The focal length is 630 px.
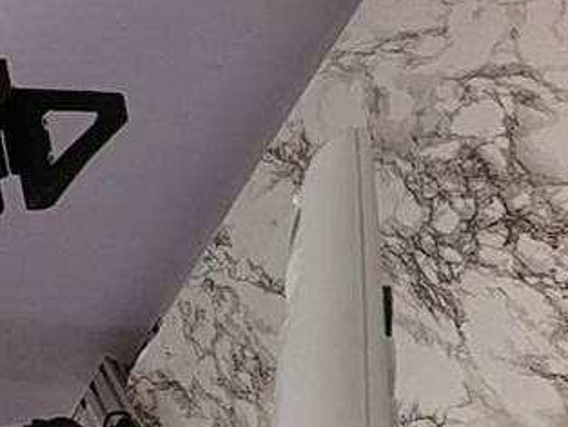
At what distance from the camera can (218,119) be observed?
0.774 m

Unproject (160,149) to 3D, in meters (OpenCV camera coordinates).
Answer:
(-0.150, -0.077, 0.751)

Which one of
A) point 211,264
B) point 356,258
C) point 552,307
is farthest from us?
point 211,264

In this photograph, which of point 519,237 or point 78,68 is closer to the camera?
point 519,237

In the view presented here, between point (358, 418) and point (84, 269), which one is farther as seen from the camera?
point (84, 269)

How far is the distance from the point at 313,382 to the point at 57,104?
25.1cm

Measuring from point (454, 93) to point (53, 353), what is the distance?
1.910 feet

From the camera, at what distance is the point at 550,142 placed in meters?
0.465

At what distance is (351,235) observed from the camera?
0.124 metres

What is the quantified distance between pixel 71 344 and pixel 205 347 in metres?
0.221

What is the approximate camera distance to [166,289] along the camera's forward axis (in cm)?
81.6

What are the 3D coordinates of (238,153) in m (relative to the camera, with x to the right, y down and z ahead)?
(-0.058, -0.077, 0.799)

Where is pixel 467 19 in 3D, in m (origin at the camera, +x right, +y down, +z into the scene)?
(0.184, -0.196, 0.593)

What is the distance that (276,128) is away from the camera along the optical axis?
81.8 cm

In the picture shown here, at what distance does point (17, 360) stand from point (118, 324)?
0.145 meters

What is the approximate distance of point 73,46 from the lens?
26.01 inches

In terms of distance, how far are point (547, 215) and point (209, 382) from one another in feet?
1.248

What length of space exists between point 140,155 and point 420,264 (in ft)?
1.260

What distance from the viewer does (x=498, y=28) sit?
0.557 metres

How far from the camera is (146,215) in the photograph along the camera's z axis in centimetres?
77.1

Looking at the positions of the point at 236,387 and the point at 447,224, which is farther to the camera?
the point at 236,387

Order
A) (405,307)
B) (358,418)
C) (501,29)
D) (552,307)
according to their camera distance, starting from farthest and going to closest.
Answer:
1. (501,29)
2. (405,307)
3. (552,307)
4. (358,418)

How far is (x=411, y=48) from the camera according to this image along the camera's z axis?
2.085ft
